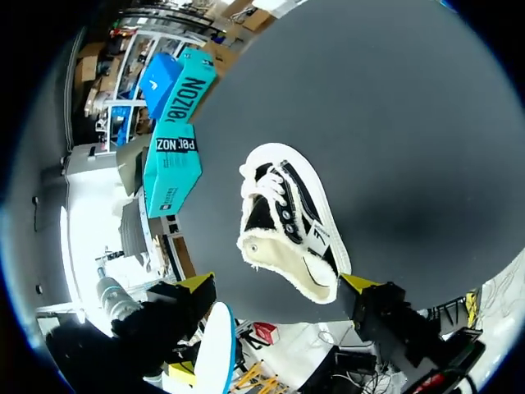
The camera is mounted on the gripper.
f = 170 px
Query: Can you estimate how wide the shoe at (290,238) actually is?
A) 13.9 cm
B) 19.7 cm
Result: A
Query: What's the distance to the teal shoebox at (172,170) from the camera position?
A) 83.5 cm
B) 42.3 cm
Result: B
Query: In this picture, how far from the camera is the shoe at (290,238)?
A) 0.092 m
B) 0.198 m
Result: B
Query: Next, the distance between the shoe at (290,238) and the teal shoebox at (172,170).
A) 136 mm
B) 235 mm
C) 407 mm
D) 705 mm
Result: C
